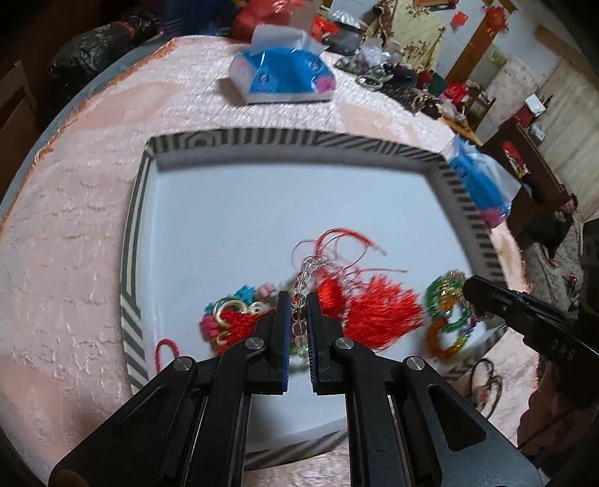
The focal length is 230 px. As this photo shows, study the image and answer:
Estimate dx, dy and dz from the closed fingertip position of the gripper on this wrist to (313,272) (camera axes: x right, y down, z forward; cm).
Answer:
(1.2, -1.6, 2.8)

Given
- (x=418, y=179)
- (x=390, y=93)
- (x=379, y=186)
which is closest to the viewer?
(x=379, y=186)

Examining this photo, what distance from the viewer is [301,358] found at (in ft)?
0.446

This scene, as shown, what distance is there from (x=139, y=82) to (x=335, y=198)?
1.188ft

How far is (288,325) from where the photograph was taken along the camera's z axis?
0.095 meters

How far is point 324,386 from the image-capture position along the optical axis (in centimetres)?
6.6

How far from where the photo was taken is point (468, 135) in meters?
1.458

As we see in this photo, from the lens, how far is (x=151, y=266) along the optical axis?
137mm

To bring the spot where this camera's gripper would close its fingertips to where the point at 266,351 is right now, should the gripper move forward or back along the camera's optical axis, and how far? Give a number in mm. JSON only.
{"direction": "back", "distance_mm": 52}

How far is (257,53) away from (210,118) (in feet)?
0.360

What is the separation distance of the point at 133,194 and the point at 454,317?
28.4 cm

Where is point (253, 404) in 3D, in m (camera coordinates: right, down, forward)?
(-0.026, 0.098, 0.116)

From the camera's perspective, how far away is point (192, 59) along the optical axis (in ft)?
0.958

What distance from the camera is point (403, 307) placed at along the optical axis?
0.553 feet

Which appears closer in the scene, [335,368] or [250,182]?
[335,368]

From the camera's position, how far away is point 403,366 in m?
0.065

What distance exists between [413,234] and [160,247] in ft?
0.735

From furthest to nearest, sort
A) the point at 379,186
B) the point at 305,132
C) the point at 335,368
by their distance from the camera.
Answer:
the point at 379,186
the point at 305,132
the point at 335,368

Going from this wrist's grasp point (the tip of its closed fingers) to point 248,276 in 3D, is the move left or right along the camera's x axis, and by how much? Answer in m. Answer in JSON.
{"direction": "left", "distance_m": 0.032}

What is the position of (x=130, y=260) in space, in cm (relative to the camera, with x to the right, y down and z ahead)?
(-9.7, 0.9, 11.0)

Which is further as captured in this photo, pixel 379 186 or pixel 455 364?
pixel 379 186

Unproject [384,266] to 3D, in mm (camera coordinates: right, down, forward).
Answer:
(74, 17, 183)

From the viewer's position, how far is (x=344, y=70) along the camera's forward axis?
1.315 ft

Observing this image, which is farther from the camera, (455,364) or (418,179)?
(418,179)

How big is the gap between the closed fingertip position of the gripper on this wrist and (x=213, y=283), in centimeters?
5.7

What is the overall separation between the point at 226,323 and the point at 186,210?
92mm

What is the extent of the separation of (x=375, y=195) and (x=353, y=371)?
0.614 feet
